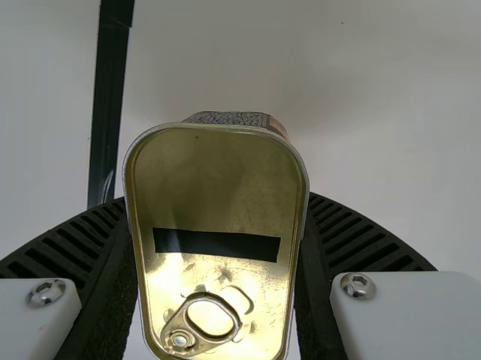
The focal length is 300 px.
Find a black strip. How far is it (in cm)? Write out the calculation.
Pixel: (216, 244)
Endpoints: (153, 239), (278, 249)
Size in pixels = sqrt((278 - 153)**2 + (249 - 239)**2) = 125 px
Real size ~ 4.1 cm
Distance from the camera = focal length * real size / size in pixels = 300 * 4.1 / 125 = 9.8 cm
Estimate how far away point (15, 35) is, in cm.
17.4
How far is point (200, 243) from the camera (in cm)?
9.5
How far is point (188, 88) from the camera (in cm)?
17.5
